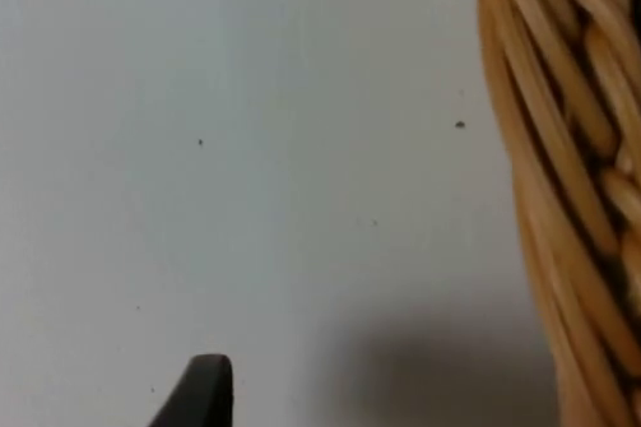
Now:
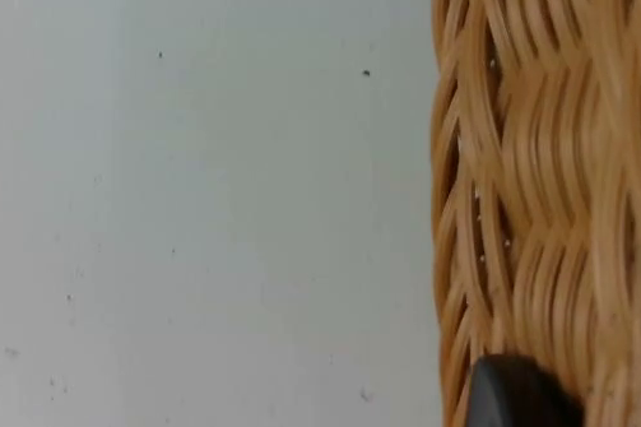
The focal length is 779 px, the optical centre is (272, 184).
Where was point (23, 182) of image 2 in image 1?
[53, 314]
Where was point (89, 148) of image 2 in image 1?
[128, 259]
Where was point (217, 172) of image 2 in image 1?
[290, 267]
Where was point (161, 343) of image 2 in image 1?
out of view
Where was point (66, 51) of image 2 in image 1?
[85, 143]
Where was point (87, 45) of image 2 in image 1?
[109, 132]
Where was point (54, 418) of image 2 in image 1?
out of view
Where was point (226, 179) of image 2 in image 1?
[303, 273]
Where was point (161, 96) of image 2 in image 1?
[208, 181]
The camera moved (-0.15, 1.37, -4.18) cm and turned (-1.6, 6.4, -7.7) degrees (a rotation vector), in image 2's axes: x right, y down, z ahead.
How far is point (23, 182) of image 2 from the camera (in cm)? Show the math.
Match in image 1: (53, 314)
Lens distortion: small
Corrected for the turn = (53, 314) rotated by (1.6, -6.4, 7.7) degrees = (-58, 259)
Parallax in x = -58 - 23 = -81 px
Pixels from centre = -58 - 272 = -330 px
Depth = (focal length * move right - pixels from centre * move ahead) / parallax = (779 * (-0.15) - (-330) * (-4.18)) / (-81) = (-116.85 - 1379.4) / (-81) = -1496.25 / (-81) = 18.5 cm
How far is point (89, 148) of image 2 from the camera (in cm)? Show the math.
Match in image 1: (128, 259)
Lens distortion: small
Corrected for the turn = (128, 259) rotated by (1.6, -6.4, 7.7) degrees = (29, 213)
Parallax in y = 213 - 148 = 65 px
Pixels from centre = 213 - 184 = 29 px
Depth = (focal length * move down - pixels from centre * move ahead) / parallax = (779 * 1.37 - 29 * (-4.18)) / 65 = (1067.23 - (-121.22)) / 65 = 1188.45 / 65 = 18.3 cm
